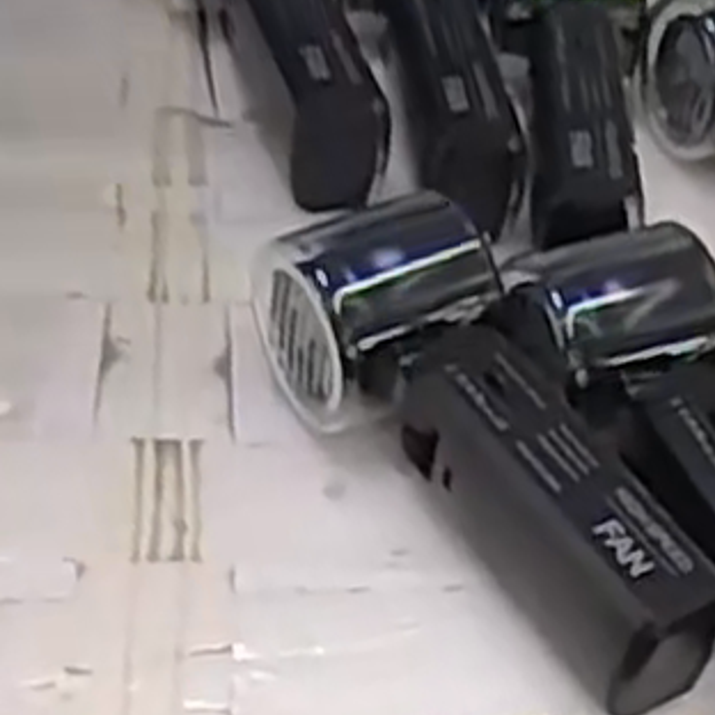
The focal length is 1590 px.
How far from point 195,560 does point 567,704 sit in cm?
10.6

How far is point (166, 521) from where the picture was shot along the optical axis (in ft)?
1.381

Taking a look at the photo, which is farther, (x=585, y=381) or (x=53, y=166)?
(x=53, y=166)

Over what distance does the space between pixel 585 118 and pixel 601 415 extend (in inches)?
4.28

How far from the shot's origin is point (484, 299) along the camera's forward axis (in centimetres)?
44.8

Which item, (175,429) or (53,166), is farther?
(53,166)

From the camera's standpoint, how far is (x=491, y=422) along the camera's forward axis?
404 millimetres

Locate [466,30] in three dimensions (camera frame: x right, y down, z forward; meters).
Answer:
(0.040, -0.117, 0.588)

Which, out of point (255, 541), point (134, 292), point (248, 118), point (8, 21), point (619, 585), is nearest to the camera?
point (619, 585)

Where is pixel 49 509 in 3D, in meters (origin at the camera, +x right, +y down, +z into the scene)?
(-0.081, 0.041, 0.425)

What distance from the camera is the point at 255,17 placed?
0.538 meters

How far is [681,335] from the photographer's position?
17.39 inches

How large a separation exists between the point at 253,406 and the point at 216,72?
0.164 m

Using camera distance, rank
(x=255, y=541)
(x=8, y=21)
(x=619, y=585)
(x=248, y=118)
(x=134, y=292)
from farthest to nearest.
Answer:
1. (x=8, y=21)
2. (x=248, y=118)
3. (x=134, y=292)
4. (x=255, y=541)
5. (x=619, y=585)

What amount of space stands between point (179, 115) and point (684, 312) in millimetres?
204

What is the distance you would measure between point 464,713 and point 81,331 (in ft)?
0.574

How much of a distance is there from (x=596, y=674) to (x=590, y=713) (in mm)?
13

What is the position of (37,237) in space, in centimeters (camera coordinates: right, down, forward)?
(-9.9, -3.7, 50.8)

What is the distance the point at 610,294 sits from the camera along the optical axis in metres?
0.437

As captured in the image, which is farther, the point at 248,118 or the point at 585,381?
the point at 248,118

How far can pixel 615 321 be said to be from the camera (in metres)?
0.438

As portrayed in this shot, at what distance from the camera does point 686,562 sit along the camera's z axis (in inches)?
14.71

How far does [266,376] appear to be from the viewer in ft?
1.510
